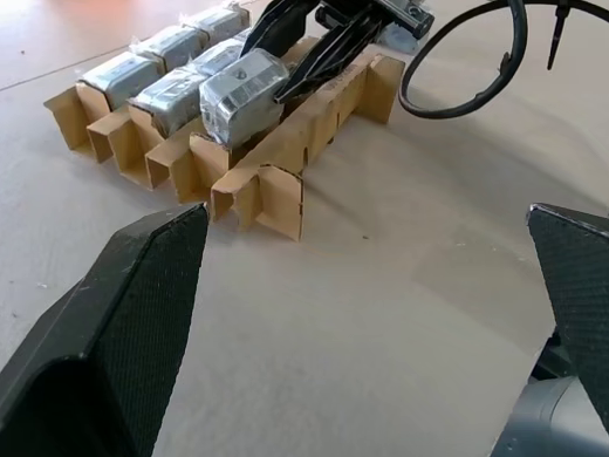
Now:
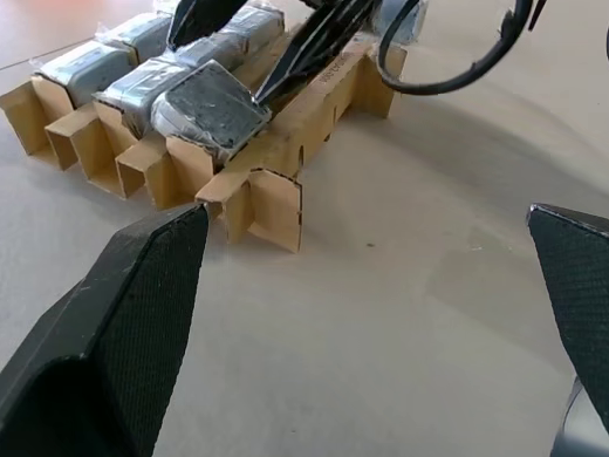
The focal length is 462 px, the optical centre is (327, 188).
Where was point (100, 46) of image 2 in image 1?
[133, 56]
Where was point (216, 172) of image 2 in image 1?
[230, 168]
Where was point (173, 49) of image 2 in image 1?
[194, 60]
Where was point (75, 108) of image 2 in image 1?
[111, 110]
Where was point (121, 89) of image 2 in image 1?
[150, 95]
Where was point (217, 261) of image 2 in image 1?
[228, 246]
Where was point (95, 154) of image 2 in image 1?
[127, 150]
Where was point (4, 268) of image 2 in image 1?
[52, 245]
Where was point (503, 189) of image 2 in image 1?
[488, 189]
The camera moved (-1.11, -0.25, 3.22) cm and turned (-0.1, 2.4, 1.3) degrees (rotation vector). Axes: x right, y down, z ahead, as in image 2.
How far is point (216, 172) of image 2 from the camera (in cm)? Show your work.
In image 1: (230, 168)
Lens distortion: small
With the camera's turn undone = (230, 168) rotated by (0.1, -2.4, -1.3) degrees = (209, 169)
Disparity in x = 209 - 216 = -7 px, too small to triangulate
Depth ~ 21.5 cm
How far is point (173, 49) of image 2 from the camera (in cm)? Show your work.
In image 1: (194, 60)
Lens distortion: small
With the camera's turn undone = (194, 60) rotated by (0.1, -2.4, -1.3) degrees = (170, 61)
Disparity in y = 61 - 49 = 12 px
Pixels from centre = 61 - 188 = -127 px
Depth = (focal length * move down - pixels from centre * move ahead) / disparity = (462 * (-0.25) - (-127) * 3.22) / 12 = (-115.5 - (-408.94)) / 12 = 293.44 / 12 = 24.5 cm
